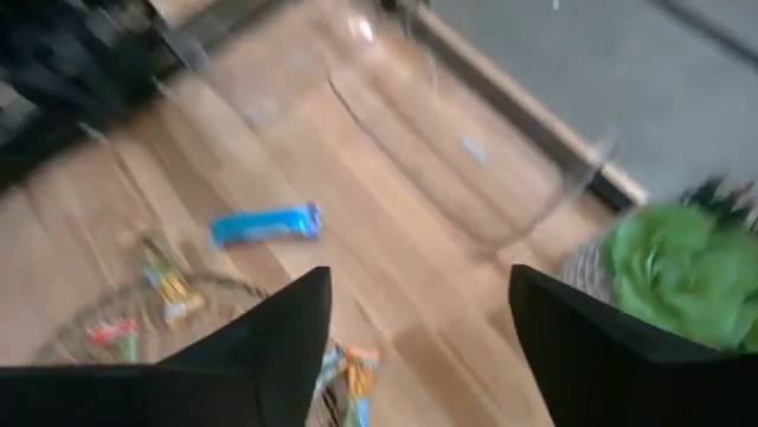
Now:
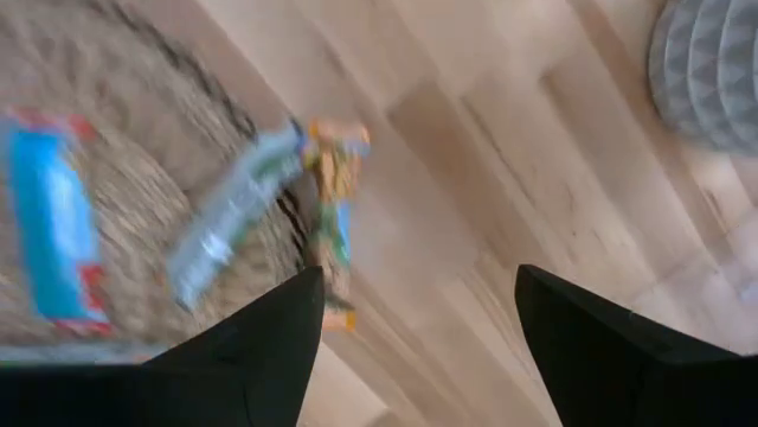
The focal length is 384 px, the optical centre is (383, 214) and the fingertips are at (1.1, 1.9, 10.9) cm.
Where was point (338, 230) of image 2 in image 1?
[358, 421]
